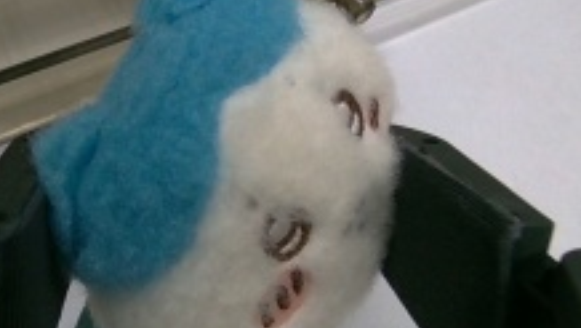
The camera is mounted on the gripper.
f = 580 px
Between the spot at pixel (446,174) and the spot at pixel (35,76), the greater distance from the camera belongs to the spot at pixel (35,76).
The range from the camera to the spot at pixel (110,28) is 165 millimeters.
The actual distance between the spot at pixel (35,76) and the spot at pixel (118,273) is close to 72 millimeters.
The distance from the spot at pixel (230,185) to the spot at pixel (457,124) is 122 millimeters.
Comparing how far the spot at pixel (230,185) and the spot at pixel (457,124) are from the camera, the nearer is the spot at pixel (230,185).
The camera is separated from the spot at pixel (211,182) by 70 millimeters.
